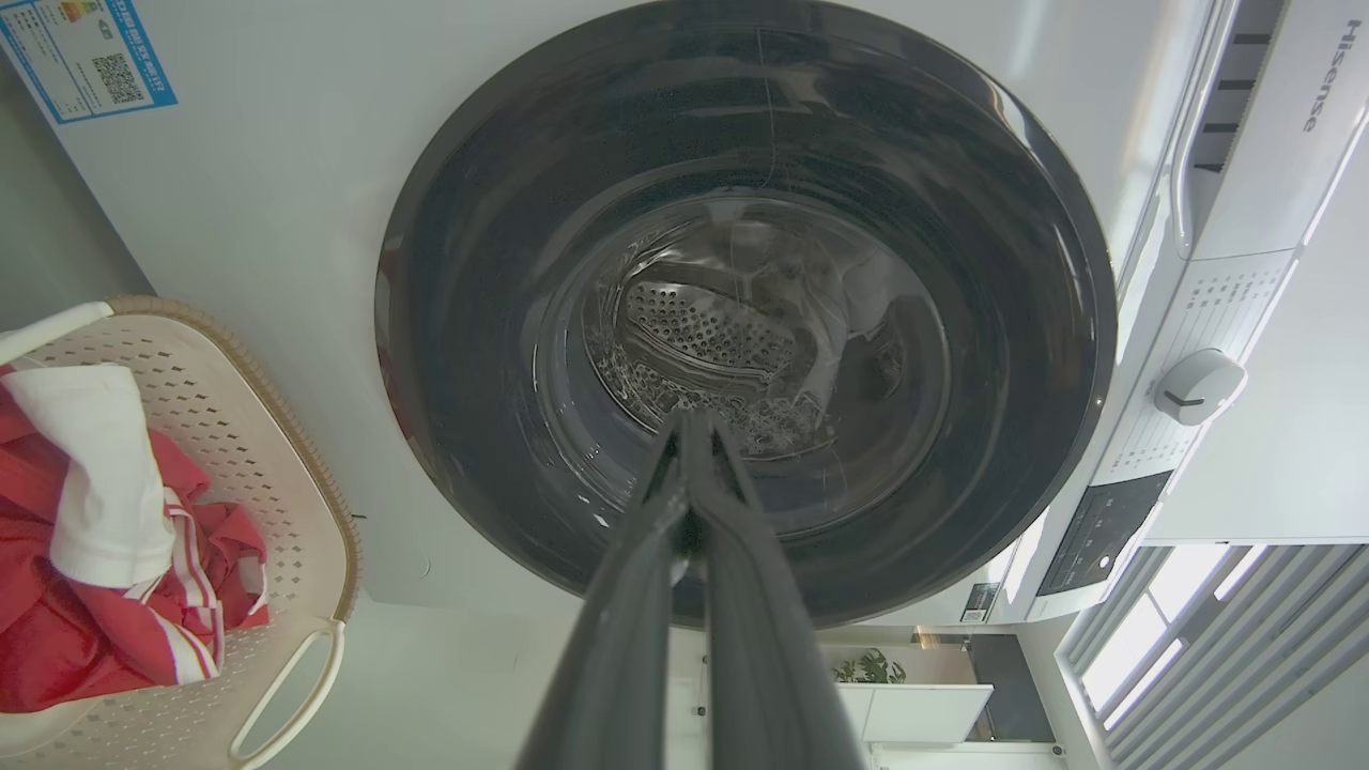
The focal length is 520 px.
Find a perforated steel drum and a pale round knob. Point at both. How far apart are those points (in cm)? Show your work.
Perforated steel drum: at (706, 330), depth ~ 40.5 cm
Pale round knob: at (1198, 386), depth ~ 35.2 cm
Gap across the image ~ 34.7 cm
Depth gap = 40.5 - 35.2 = 5.3 cm
Distance = sqrt(gap across the image**2 + depth gap**2) = sqrt(34.7**2 + 5.3**2) = 35.1 cm
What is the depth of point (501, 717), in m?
1.101
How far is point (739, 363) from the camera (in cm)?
41.6
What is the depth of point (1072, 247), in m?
0.271
